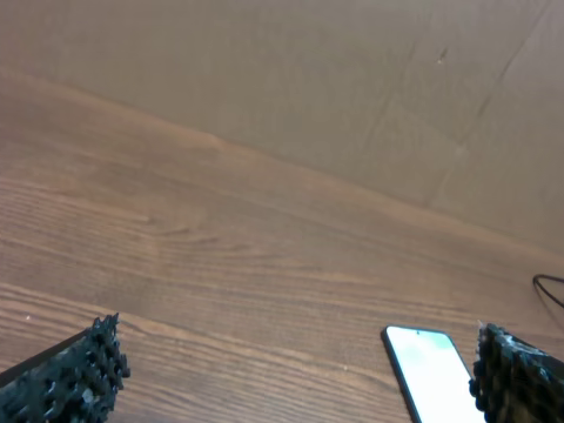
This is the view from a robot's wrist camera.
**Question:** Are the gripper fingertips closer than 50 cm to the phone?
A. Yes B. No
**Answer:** A

